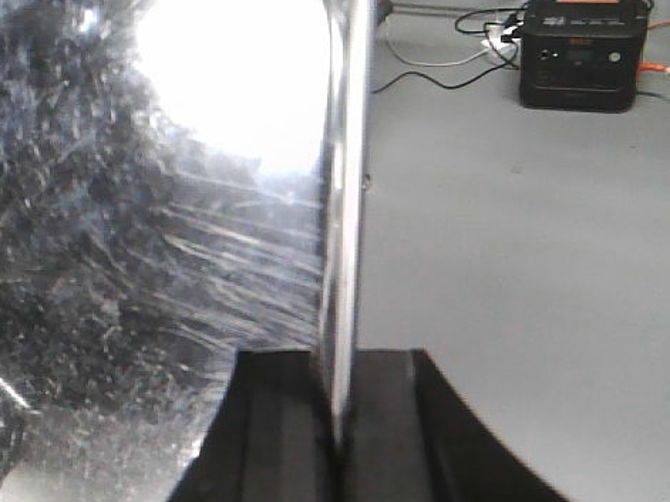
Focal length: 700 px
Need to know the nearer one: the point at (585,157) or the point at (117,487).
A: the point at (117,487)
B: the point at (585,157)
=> A
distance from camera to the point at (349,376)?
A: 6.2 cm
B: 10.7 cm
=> B
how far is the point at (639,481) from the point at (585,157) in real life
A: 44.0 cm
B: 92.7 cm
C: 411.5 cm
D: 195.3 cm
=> B
